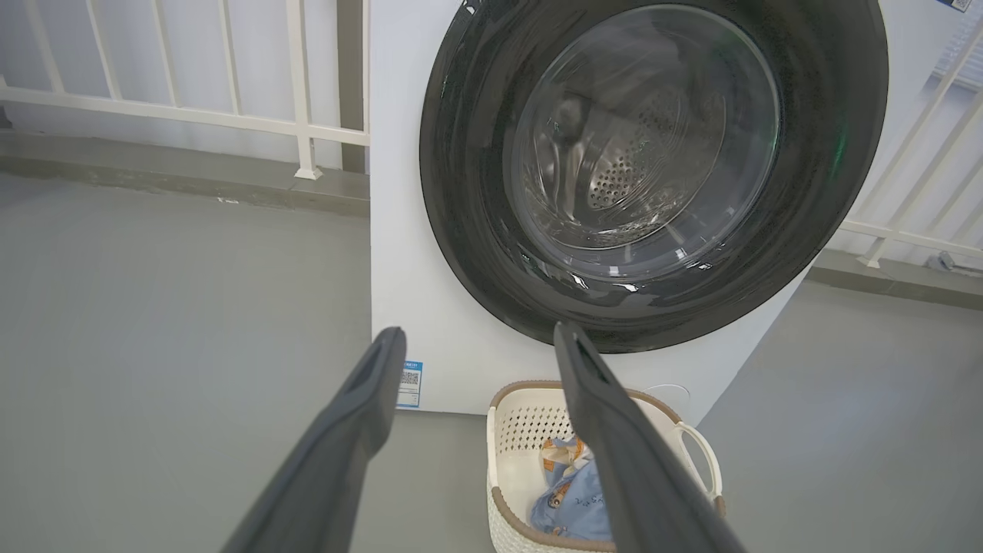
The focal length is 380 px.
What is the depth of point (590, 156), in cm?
45.3
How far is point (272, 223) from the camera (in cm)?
109.5
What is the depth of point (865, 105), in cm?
34.9
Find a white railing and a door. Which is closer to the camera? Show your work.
White railing: pixel (230, 115), depth ≈ 112.4 cm
Door: pixel (461, 153), depth ≈ 37.9 cm
Compare the depths: 37.9 < 112.4
Closer to the camera: door
